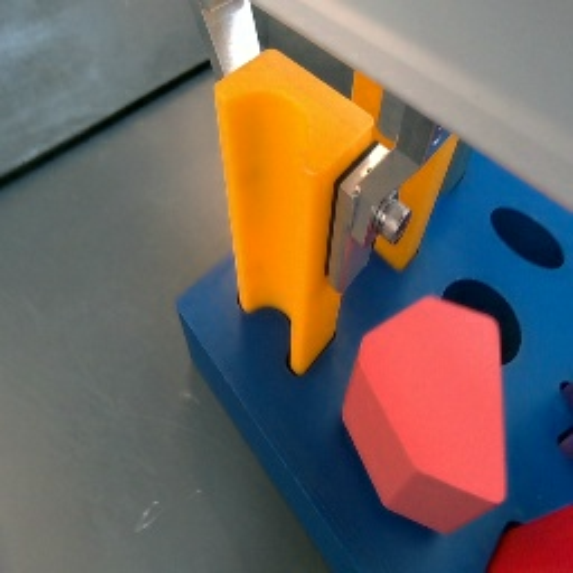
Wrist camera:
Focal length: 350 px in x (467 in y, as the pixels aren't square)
[request] Which is nearest the camera out of point x=247, y=104 and point x=66, y=520? Use a full sentence.
[reply] In this photo, of point x=247, y=104 and point x=66, y=520, the one closer to the camera is point x=247, y=104.
[request] Point x=292, y=475 further away than point x=32, y=292?
[reply] No.
[request] Tell me the distance between the camera and point x=117, y=276. Use a full sentence.
[reply] From where the picture was taken, point x=117, y=276 is about 0.266 m away.
[request] dist point x=32, y=292 to point x=224, y=27? Use a full sentence.
[reply] In the real scene, point x=32, y=292 and point x=224, y=27 are separated by 0.224 m, point to point.
[request] Which is nearest the camera out of point x=224, y=27 and point x=522, y=301? Use a full sentence.
[reply] Of point x=224, y=27 and point x=522, y=301, the camera is closer to point x=224, y=27.
[request] How far do you reckon point x=292, y=475 is from point x=247, y=104? Use a full sentence.
[reply] The straight-line distance between point x=292, y=475 and point x=247, y=104 is 0.118 m.
[request] Could you work out the distance between point x=66, y=520 and point x=522, y=301? Use a full sentence.
[reply] The direct distance between point x=66, y=520 and point x=522, y=301 works out to 0.272 m.
